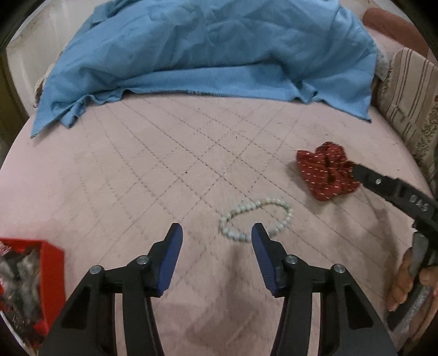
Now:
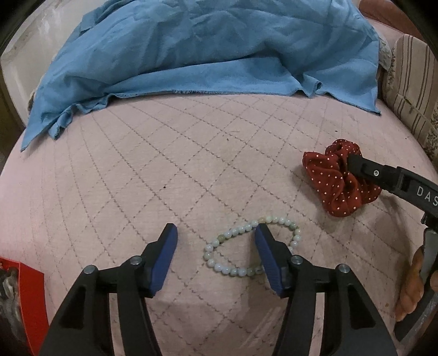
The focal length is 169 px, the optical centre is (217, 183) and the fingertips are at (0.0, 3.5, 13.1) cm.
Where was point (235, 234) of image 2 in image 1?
[243, 210]
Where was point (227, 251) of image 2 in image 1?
[237, 222]
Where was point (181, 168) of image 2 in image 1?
[199, 158]
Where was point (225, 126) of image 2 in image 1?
[233, 126]
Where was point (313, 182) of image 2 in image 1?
[303, 174]
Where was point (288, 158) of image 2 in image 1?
[284, 155]
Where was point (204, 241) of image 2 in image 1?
[219, 214]
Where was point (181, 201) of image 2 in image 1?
[200, 183]
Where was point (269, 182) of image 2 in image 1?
[268, 172]
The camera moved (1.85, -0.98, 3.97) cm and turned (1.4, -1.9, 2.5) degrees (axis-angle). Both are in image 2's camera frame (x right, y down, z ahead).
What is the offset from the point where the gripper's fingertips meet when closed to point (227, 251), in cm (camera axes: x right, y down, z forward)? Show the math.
Match in image 1: (237, 222)
Lens distortion: too large to triangulate
Depth by eye ≈ 11.3 cm
Right of the camera ≈ 0.7 cm
Down from the camera ≈ 4.8 cm
Offset = (right, down, depth) - fingertips = (0.7, 4.8, 11.3) - (0.0, 3.5, 13.1) = (0.7, 1.3, -1.8) cm
Between the fingers? yes
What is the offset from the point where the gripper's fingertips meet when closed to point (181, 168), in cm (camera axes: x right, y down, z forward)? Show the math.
Match in image 1: (199, 158)
Lens distortion: small
Without the rotation = (199, 158) rotated by (-1.4, 1.9, -2.5) degrees = (204, 163)
Disparity in x = 204 - 181 = 23 px
Pixels from centre = 204 - 217 = -13 px
Depth = (focal length * move right - pixels from centre * move ahead) / disparity = (169 * 1.85 - (-13) * 3.97) / 23 = (312.65 - (-51.61)) / 23 = 364.26 / 23 = 15.8 cm
Right of the camera = (x - centre x) * depth / focal length = (181 - 217) * 15.8 / 169 = -3.4 cm
Down from the camera = (y - centre y) * depth / focal length = (168 - 183) * 15.8 / 169 = -1.4 cm
Offset = (right, down, depth) - fingertips = (-3.4, -1.4, 15.8) - (0.0, 3.5, 13.1) = (-3.4, -4.9, 2.7) cm
Between the fingers? no
